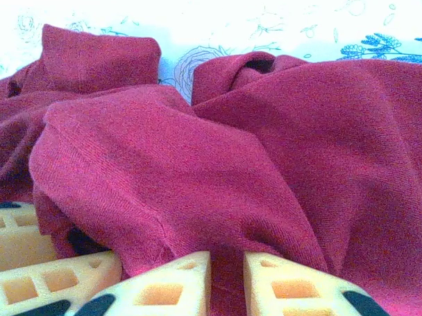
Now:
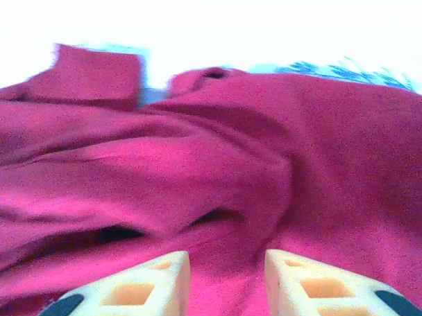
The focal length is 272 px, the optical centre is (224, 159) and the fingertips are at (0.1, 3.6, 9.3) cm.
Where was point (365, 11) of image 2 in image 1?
out of view
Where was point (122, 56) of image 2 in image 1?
[133, 41]
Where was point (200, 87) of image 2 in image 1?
[243, 83]
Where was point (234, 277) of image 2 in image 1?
out of view
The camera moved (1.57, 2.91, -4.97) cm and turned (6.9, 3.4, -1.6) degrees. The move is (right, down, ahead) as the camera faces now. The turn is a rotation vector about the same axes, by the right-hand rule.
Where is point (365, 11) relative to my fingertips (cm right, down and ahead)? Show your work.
Same point in image 1: out of view, so can't triangulate
Depth by eye ≈ 20.9 cm
Right of the camera ≈ 11.0 cm
Down from the camera ≈ -11.6 cm
Offset = (right, down, depth) - fingertips = (11.0, -11.6, 20.9) - (0.1, 3.6, 9.3) = (10.9, -15.2, 11.6) cm
Would closing now pinch that exact spot? no
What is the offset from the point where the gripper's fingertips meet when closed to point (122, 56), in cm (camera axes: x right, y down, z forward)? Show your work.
Same point in image 1: (133, 41)
Lens distortion: small
Corrected for the turn = (133, 41) rotated by (-6.9, -3.4, 1.6) degrees = (122, 74)
Parallax in y = 74 - 56 = 18 px
Pixels from centre = 74 - 159 = -85 px
Depth = (focal length × move down - pixels from centre × move ahead) / parallax = (272 × 2.91 - (-85) × (-4.97)) / 18 = (791.52 - 422.45) / 18 = 369.07 / 18 = 20.5 cm
Right of the camera = (x - centre x) × depth / focal length = (122 - 224) × 20.5 / 272 = -7.7 cm
Down from the camera = (y - centre y) × depth / focal length = (56 - 159) × 20.5 / 272 = -7.8 cm
Offset = (right, down, depth) - fingertips = (-7.7, -7.8, 20.5) - (0.1, 3.6, 9.3) = (-7.8, -11.4, 11.2) cm
Would closing now pinch that exact spot? no
